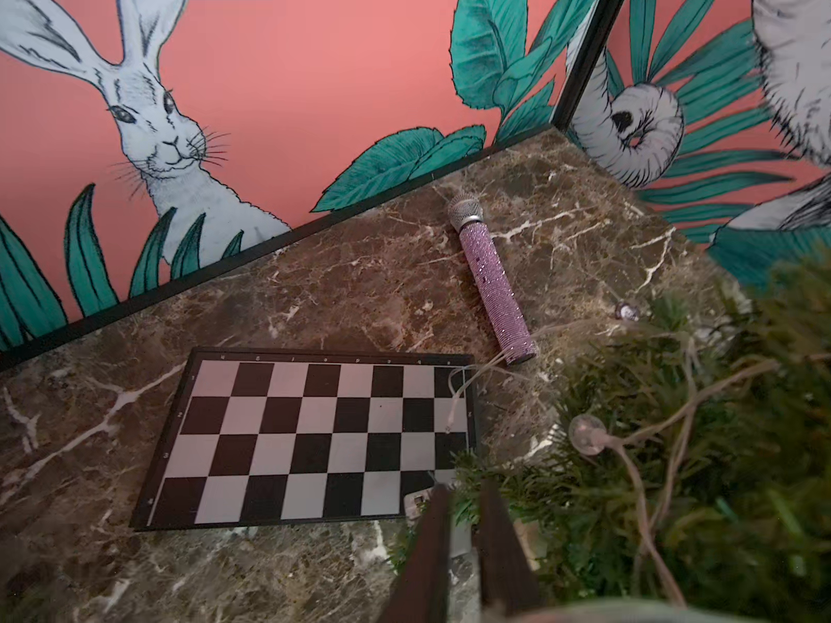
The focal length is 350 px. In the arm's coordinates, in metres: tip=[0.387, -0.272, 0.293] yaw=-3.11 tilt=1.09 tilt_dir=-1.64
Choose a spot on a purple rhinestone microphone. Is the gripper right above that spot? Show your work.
Purple rhinestone microphone: at (519, 347)
Where the gripper would land: (411, 545)
Error right in the picture ≈ 0.108 m
Error up in the picture ≈ 0.178 m
Picture right, in the arm's axes = (cos(yaw), sin(yaw)) = (cos(-3.11), sin(-3.11)) = (-1.000, -0.032)
Picture up, in the arm's axes = (-sin(yaw), cos(yaw)) = (0.032, -1.000)
Move = error right × picture right + error up × picture up = 0.108 × (-1.000, -0.032) + 0.178 × (0.032, -1.000) = (-0.102, -0.181) m
Goal = tip + move = (0.387, -0.272) + (-0.102, -0.181) = (0.285, -0.453) m
Length of the move = √((-0.102)² + (-0.181)²) = 0.208 m
Lined up (within 0.02 m)? 0.208 ≥ 0.02, so no
